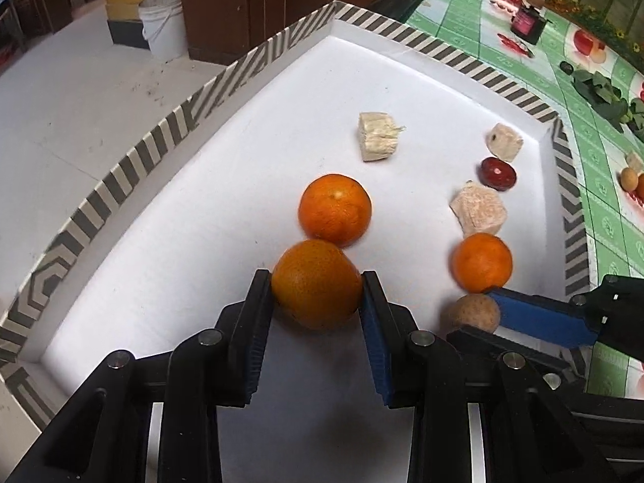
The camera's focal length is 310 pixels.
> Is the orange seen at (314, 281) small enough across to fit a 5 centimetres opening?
Yes
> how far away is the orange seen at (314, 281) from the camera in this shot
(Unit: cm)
10.3
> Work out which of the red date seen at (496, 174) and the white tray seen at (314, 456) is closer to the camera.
white tray
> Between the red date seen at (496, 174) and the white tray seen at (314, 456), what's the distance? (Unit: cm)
18.3
